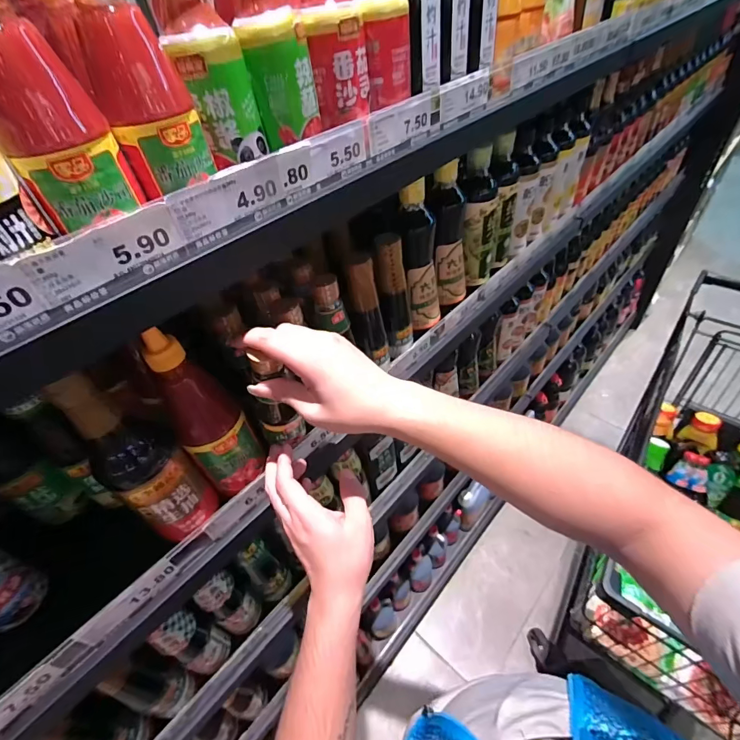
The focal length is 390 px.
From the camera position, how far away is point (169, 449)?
37.2 centimetres

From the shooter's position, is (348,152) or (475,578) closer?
(348,152)

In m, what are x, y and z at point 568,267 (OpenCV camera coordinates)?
(0.532, -0.274, 1.055)

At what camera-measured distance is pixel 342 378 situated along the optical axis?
1.077 ft

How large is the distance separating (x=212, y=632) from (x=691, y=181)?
7.401ft

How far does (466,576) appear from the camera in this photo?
1.442 m

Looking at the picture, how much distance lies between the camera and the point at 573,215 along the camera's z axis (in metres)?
0.859

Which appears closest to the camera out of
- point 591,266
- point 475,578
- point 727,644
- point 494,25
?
point 727,644

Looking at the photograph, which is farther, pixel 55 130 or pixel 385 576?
pixel 385 576

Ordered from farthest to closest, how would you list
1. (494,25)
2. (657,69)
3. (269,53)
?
(657,69)
(494,25)
(269,53)

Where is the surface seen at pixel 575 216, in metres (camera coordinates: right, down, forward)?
(0.453, -0.337, 0.866)

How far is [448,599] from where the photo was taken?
4.537 feet

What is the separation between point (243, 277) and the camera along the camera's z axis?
18.51 inches

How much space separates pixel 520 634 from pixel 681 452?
79.8 cm

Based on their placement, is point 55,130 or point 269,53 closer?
point 55,130

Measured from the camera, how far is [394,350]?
0.570m

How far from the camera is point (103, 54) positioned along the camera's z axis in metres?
0.225

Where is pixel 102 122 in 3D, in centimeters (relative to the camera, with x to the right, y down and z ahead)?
(-15.8, -14.6, 23.3)

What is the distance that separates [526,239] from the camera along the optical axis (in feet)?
2.397

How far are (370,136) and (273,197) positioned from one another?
4.56 inches

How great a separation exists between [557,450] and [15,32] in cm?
41.8

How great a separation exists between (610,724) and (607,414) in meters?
1.786

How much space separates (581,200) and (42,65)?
0.936 m
